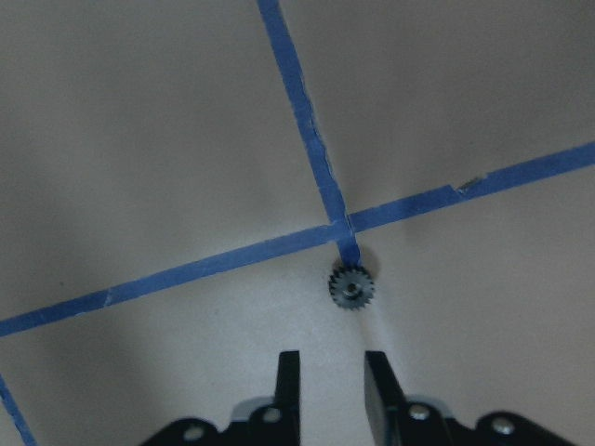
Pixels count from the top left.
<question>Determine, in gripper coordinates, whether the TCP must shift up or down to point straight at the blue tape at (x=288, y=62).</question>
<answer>Up.</answer>
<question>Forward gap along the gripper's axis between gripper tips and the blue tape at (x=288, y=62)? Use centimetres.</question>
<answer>5.2 centimetres.</answer>
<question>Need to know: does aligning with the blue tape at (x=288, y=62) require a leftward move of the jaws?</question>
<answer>Yes.</answer>
